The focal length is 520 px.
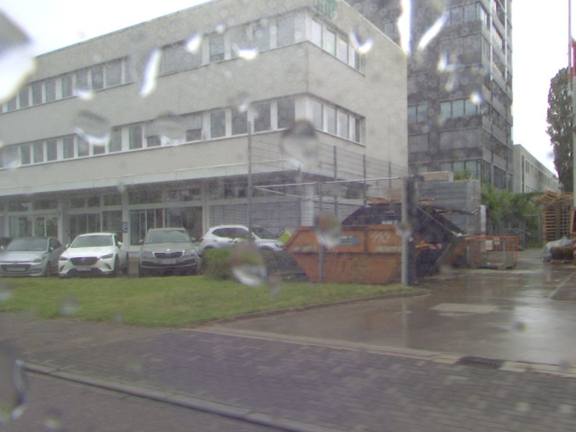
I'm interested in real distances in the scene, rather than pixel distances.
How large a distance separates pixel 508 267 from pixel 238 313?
11758 mm

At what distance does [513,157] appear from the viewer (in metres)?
79.3

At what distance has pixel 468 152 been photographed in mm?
58564

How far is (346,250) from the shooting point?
1333 cm

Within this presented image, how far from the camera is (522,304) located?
9704mm

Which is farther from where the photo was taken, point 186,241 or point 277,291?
point 186,241

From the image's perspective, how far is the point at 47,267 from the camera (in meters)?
18.4

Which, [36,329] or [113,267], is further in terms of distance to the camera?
[113,267]

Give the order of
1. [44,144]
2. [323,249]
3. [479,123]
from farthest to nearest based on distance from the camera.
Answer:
[479,123]
[44,144]
[323,249]

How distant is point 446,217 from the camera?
18.7 meters

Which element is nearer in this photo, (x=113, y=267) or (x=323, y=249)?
(x=323, y=249)

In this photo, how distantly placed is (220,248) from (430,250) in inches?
359

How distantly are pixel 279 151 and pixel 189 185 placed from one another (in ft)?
18.3

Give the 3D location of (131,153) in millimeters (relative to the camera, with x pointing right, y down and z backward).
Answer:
(-8705, -3305, -29312)

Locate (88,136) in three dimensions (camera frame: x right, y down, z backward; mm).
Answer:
(-13107, -5009, -34788)

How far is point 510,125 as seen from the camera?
72230mm

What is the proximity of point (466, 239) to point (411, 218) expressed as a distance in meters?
4.59

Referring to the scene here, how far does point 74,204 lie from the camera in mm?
33432

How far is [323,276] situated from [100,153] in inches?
1064

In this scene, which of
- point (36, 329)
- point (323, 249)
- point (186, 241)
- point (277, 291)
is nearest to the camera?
point (36, 329)

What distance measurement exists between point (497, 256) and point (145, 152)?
19.0 m

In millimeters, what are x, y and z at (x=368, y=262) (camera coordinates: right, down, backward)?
(2038, 1120, -13130)

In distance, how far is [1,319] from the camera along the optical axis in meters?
9.84
